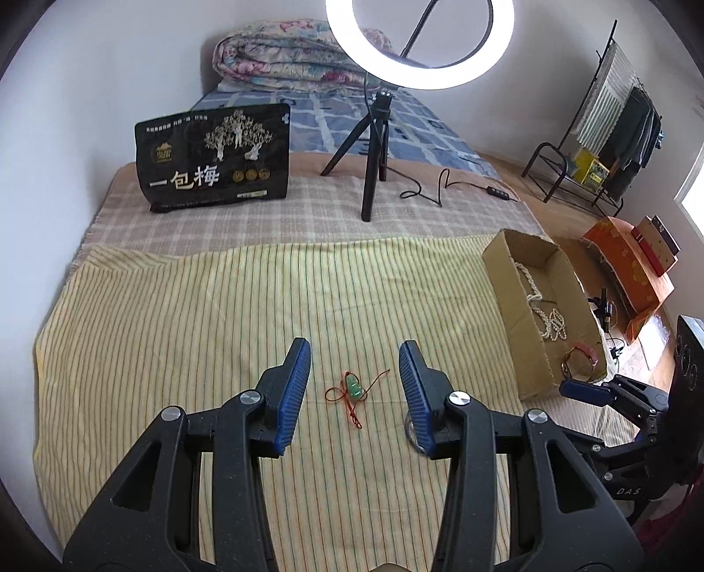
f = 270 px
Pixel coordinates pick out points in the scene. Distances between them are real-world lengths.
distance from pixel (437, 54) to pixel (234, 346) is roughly 178.7 cm
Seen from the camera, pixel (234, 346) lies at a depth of 25.0 cm.
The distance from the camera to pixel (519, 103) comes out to 140.2 cm.
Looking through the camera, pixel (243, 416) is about 6.7 cm away.
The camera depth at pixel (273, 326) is 27.6 cm.
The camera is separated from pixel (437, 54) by 115.3 cm.
